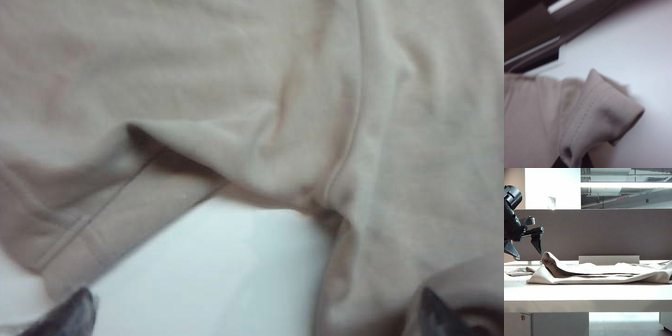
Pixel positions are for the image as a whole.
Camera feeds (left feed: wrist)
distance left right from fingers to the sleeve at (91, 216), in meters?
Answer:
0.07 meters left.
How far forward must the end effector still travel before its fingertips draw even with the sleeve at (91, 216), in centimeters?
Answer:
Approximately 7 centimeters.
